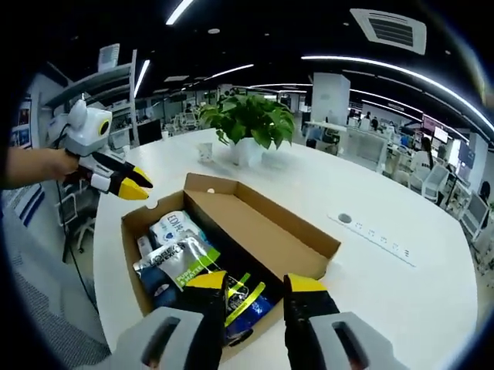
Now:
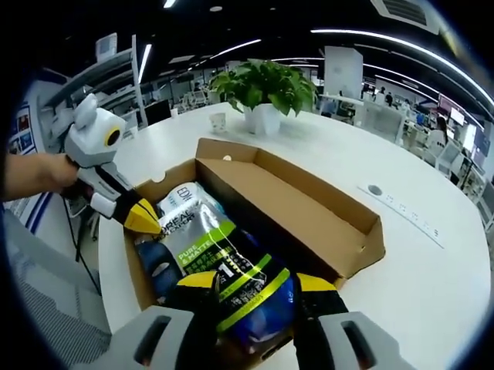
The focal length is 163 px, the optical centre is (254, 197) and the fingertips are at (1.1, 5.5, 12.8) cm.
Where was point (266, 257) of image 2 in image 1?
[246, 275]
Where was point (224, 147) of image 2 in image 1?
[208, 181]
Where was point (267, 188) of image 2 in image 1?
[242, 220]
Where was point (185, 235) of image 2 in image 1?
[179, 262]
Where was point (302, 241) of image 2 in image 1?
[269, 269]
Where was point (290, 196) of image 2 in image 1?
[262, 226]
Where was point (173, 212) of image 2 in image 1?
[166, 243]
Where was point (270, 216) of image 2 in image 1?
[244, 247]
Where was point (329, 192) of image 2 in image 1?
[299, 223]
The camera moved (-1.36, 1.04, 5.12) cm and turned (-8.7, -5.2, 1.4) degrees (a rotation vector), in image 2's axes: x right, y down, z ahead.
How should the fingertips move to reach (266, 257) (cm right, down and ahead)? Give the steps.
In image 1: (246, 275)
Lens distortion: too large to triangulate
Depth by eye ≈ 14.8 cm
Right of the camera ≈ 1.2 cm
Down from the camera ≈ 5.7 cm
Offset = (right, down, depth) - fingertips = (1.2, 5.7, 14.8) - (1.1, 5.5, 12.8) = (0.1, 0.2, 2.0) cm
Between the fingers? no
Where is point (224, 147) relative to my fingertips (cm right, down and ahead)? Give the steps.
In image 1: (208, 181)
Lens distortion: too large to triangulate
Depth by eye ≈ 31.5 cm
Right of the camera ≈ -6.1 cm
Down from the camera ≈ -10.2 cm
Offset = (right, down, depth) - fingertips = (-6.1, -10.2, 31.5) - (1.1, 5.5, 12.8) = (-7.2, -15.7, 18.7) cm
Between the fingers? no
